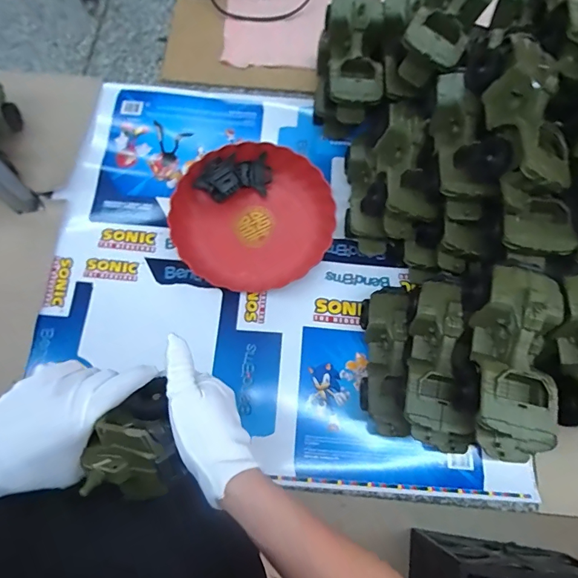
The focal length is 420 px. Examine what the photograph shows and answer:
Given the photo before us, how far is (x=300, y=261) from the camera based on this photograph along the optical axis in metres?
0.623

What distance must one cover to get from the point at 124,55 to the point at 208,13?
0.174m

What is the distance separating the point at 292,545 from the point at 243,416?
29.9 cm

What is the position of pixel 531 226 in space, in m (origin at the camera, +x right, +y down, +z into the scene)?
(0.278, -0.072, 0.485)

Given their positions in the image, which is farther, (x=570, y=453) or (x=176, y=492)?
(x=570, y=453)

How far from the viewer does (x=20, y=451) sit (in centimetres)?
32.0

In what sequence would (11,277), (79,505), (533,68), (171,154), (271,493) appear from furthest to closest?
(171,154), (11,277), (533,68), (79,505), (271,493)

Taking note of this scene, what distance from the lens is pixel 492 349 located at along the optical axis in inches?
18.16

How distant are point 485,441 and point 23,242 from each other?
2.262 ft

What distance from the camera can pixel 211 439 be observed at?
320mm

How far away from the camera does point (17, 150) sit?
71.7 centimetres

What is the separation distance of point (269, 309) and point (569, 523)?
1212mm

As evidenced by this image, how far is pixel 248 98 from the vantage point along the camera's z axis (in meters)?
0.745

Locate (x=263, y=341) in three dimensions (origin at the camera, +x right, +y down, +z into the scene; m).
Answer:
(-0.038, 0.076, 0.619)

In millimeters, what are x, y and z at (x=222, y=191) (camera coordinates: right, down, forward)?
(-103, -152, 658)

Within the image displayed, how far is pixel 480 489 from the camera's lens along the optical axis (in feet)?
1.841

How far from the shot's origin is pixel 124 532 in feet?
1.172

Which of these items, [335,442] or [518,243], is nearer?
[518,243]

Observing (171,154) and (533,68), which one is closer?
(533,68)

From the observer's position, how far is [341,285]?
2.134 ft

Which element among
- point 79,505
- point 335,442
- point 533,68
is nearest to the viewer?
point 79,505

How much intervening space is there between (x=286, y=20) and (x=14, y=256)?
626 millimetres

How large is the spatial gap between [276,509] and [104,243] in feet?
1.623
